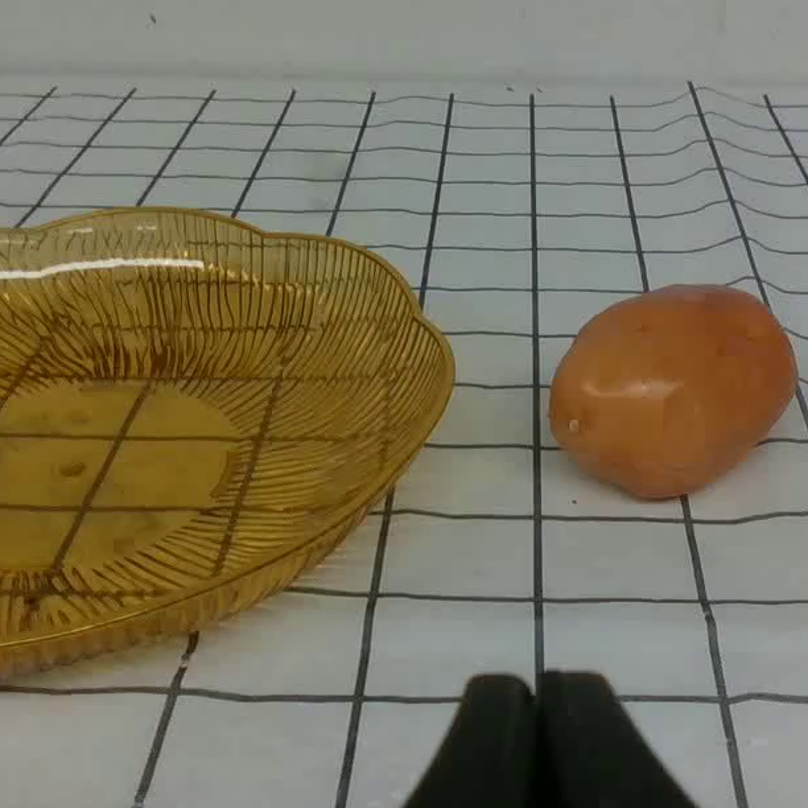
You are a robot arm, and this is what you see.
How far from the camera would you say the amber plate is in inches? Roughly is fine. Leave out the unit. 17
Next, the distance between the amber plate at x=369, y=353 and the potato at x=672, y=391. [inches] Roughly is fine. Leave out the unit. 5
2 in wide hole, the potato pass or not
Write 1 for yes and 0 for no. 0
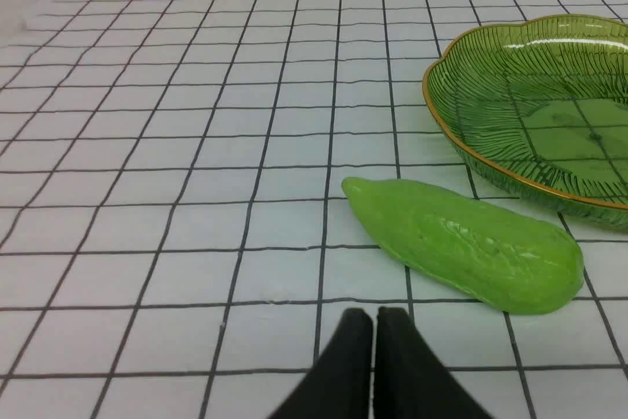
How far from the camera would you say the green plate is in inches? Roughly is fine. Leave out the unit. 15
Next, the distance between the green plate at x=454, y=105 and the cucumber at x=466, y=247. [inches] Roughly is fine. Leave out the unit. 7
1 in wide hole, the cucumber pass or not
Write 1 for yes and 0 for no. 0
